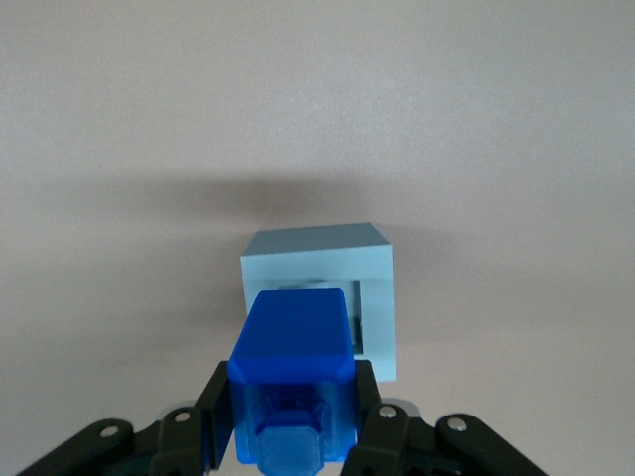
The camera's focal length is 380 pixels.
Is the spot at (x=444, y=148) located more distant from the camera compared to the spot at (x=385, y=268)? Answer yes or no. yes
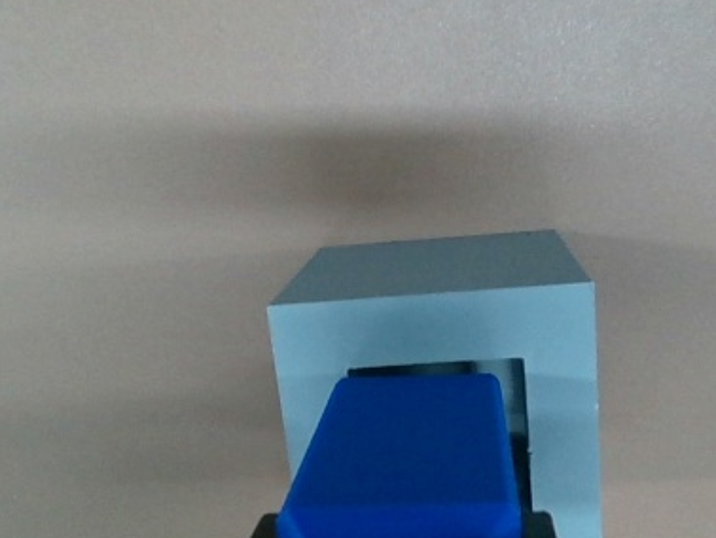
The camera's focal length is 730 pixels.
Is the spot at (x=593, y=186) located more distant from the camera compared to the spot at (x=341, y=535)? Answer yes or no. yes
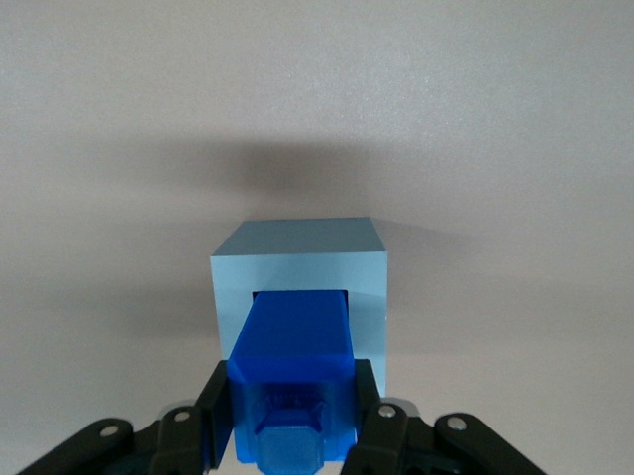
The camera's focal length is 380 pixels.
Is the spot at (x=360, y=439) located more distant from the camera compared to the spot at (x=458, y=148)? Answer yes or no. no
